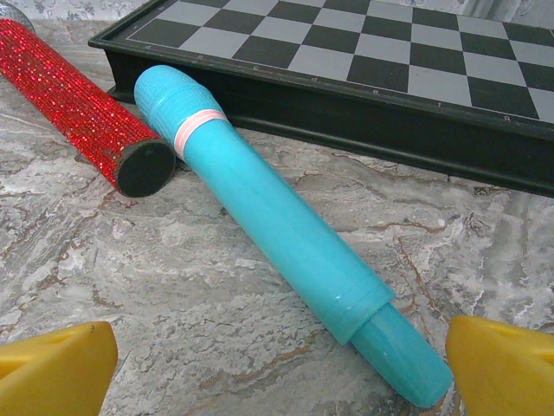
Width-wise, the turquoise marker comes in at 3.1 centimetres.
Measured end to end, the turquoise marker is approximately 23.1 centimetres.
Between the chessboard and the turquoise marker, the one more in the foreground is the turquoise marker.
